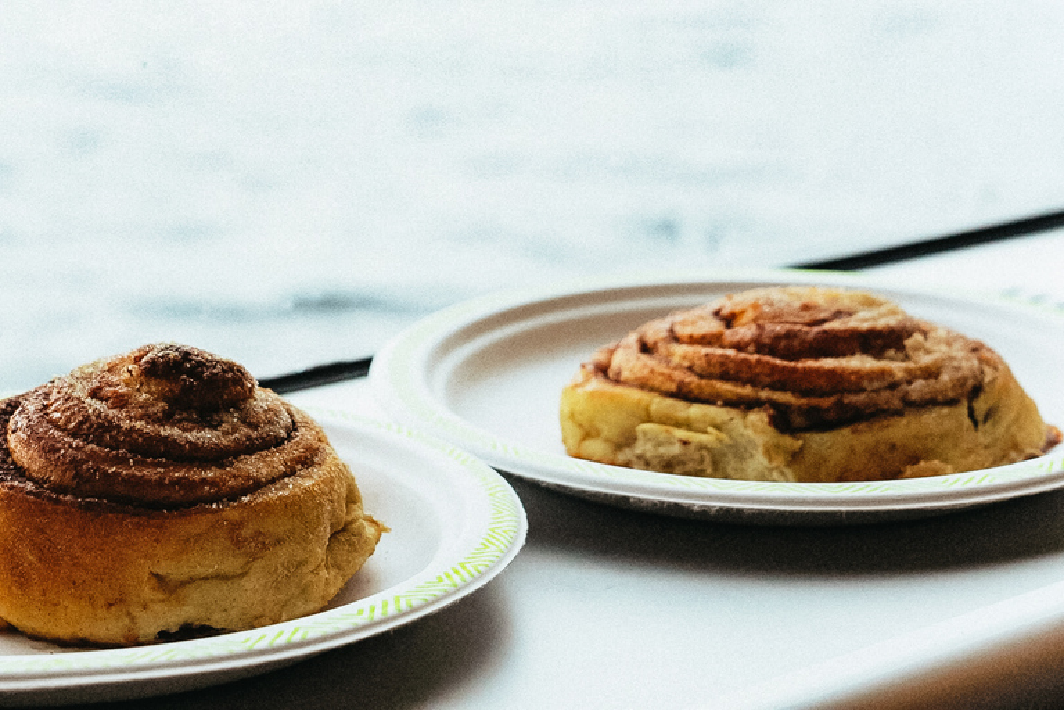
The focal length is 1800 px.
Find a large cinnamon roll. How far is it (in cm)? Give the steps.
Position in the image: (798, 395)
Edges: (565, 387), (1031, 400)
Apparent span = √((1031 − 565)² + (400 − 387)²) = 466 px
Real span ≈ 11.7 cm
Depth = focal length × real span ÷ apparent span = 1800 × 11.7 ÷ 466 = 45.2 cm
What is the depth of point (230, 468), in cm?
36.9
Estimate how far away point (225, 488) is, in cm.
36.6
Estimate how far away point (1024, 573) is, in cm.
40.7
